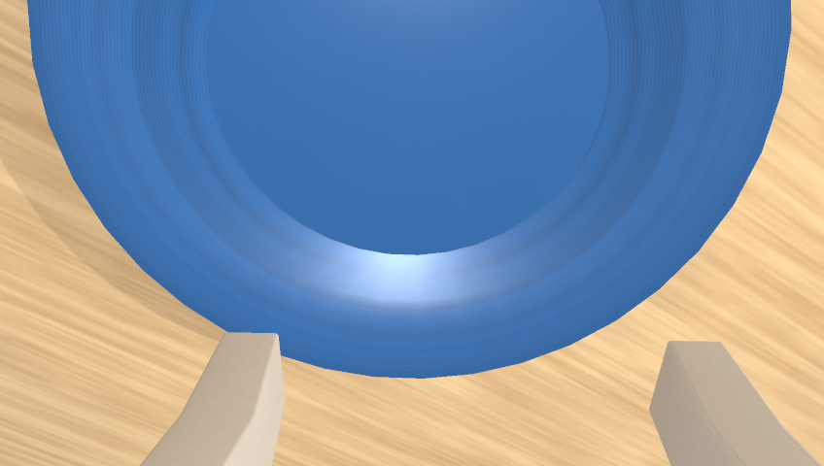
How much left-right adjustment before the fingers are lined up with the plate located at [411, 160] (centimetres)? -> 1.1 centimetres to the left
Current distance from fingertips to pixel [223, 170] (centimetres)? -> roughly 16.4 centimetres
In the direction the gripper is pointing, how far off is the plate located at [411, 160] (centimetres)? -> roughly 14.1 centimetres
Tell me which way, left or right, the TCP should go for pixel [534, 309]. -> right
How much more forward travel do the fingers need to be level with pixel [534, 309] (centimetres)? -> roughly 13.0 centimetres
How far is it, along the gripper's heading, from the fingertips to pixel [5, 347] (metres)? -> roughly 0.147 metres
